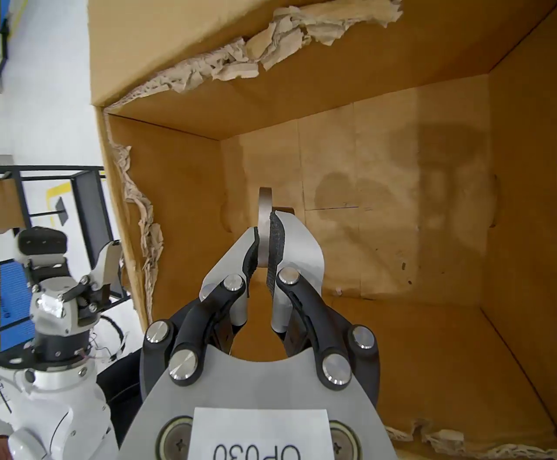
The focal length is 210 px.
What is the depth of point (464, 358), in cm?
14.2
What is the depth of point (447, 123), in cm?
18.0
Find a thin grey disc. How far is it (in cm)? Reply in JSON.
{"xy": [263, 204], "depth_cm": 12.4}
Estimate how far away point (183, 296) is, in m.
0.23
